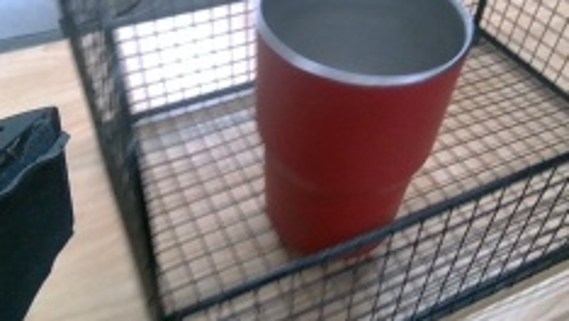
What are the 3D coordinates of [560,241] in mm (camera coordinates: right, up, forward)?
(159, -47, 311)

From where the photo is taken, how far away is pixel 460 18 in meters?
0.213

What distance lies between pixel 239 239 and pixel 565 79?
0.294 meters

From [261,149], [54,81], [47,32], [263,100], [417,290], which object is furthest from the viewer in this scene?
[47,32]

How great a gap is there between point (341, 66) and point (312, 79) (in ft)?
0.258

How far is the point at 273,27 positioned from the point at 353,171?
75mm

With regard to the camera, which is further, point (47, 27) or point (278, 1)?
point (47, 27)

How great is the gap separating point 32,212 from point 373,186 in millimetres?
167

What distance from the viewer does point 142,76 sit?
0.403m

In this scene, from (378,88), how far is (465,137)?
0.207 metres

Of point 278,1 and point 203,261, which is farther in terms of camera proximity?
point 203,261

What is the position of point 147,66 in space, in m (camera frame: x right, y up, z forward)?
(-0.109, 0.075, 0.413)

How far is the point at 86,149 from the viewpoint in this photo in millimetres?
353

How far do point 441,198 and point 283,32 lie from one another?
0.155m

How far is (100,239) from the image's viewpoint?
305mm

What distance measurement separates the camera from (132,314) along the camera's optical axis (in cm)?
27.5

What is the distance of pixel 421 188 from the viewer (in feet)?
1.097

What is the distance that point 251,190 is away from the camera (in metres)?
0.329

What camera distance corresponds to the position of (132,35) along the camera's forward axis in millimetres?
445

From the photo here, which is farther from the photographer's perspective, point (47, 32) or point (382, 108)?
point (47, 32)

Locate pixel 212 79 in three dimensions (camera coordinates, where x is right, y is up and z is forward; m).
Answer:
(-0.055, 0.063, 0.403)

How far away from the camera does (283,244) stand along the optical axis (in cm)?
30.2

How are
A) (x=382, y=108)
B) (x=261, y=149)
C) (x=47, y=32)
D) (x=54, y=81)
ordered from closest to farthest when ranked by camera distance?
(x=382, y=108) < (x=261, y=149) < (x=54, y=81) < (x=47, y=32)
